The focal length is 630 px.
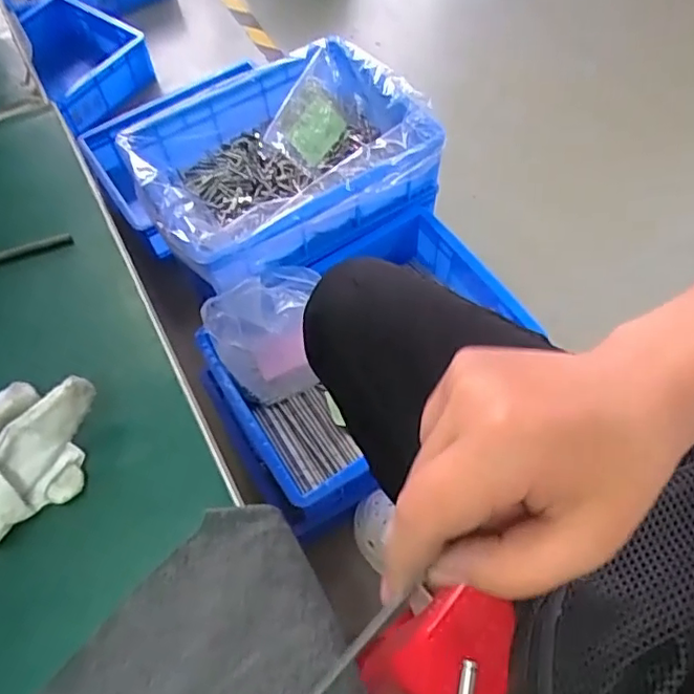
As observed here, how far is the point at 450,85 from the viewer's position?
123.5 centimetres

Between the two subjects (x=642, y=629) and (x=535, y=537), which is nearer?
(x=535, y=537)

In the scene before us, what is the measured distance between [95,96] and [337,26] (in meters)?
0.54

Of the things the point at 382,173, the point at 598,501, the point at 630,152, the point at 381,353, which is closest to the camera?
the point at 598,501

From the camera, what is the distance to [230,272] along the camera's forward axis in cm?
81.8

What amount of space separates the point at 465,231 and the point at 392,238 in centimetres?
82.9

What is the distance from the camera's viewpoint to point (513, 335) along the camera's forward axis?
0.53 m

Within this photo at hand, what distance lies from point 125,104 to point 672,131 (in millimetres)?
1170

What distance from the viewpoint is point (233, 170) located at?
0.96 m

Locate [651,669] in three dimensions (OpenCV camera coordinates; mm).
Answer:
(132, 139, 271)

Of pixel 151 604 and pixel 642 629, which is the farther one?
pixel 642 629

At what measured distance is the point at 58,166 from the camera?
313 millimetres

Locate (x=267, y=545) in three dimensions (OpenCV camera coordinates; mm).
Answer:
(-28, 71, 223)

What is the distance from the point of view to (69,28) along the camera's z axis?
1297 mm

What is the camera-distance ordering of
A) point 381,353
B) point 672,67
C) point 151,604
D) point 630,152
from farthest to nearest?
point 630,152, point 672,67, point 381,353, point 151,604

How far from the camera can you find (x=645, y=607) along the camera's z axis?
28.2cm

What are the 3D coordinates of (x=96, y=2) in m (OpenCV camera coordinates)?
(-0.518, -0.714, 1.298)

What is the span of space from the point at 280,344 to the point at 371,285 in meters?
0.31

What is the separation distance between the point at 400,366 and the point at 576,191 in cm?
110.7

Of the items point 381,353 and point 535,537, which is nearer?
point 535,537

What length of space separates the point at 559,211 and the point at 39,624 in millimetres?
1523

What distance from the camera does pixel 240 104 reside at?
3.103ft

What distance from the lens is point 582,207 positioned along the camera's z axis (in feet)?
4.92
